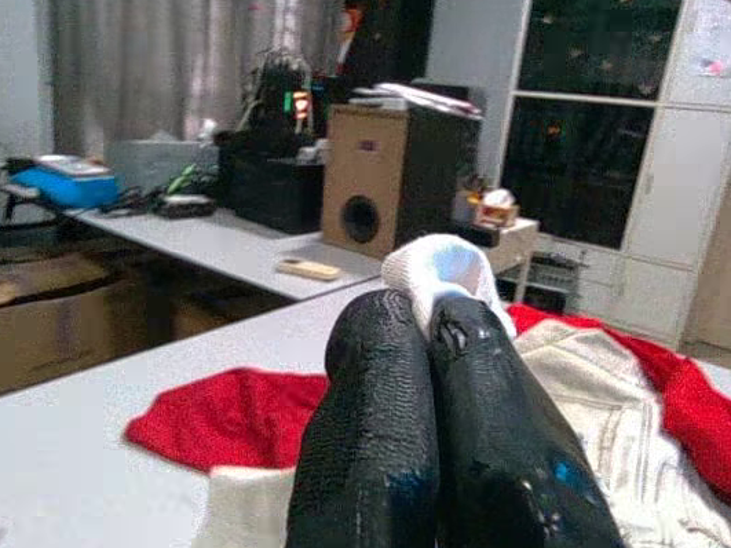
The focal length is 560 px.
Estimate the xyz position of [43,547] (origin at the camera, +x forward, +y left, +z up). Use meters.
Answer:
(0.429, 0.246, -0.209)

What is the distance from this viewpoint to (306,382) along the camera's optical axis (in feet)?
2.11

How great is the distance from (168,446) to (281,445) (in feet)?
0.38

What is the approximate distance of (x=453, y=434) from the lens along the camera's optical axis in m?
0.06

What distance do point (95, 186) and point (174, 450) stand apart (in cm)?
107.4

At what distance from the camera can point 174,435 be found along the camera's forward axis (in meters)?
0.56

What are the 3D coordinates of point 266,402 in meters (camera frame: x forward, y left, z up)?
(0.602, 0.106, -0.139)

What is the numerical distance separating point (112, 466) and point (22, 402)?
0.16 meters

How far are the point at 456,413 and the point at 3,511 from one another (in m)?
0.53

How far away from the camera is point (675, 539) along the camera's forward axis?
1.528 feet

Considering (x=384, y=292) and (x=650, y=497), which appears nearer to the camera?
(x=384, y=292)

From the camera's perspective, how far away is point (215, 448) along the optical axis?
555mm

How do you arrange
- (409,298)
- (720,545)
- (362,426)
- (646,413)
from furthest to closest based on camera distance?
(646,413) → (720,545) → (409,298) → (362,426)

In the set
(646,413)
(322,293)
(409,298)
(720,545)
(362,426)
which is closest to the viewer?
(362,426)

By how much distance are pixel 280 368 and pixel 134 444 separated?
8.39 inches

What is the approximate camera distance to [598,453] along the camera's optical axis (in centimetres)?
57.0

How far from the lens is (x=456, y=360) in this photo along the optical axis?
74mm

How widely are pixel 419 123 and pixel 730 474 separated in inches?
34.11

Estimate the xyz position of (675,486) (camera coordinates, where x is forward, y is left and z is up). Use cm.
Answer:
(54.8, -30.7, -21.1)

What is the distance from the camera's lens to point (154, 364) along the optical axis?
710mm

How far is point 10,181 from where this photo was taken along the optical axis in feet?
4.86

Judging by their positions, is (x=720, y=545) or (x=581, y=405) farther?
(x=581, y=405)

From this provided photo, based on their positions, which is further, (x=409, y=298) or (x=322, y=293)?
(x=322, y=293)
